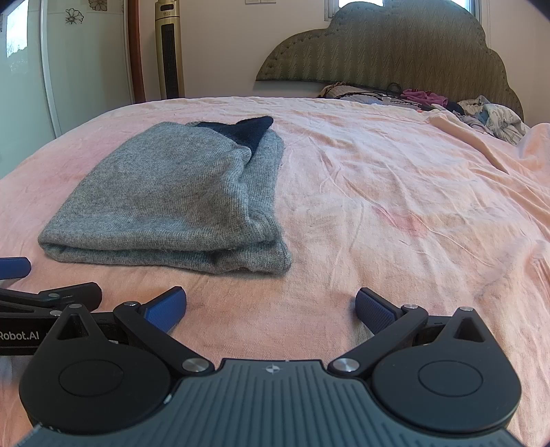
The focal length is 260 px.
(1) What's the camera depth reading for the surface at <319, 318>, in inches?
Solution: 5.2 in
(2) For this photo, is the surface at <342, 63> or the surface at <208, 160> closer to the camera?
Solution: the surface at <208, 160>
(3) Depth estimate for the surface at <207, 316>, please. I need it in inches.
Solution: 5.2 in
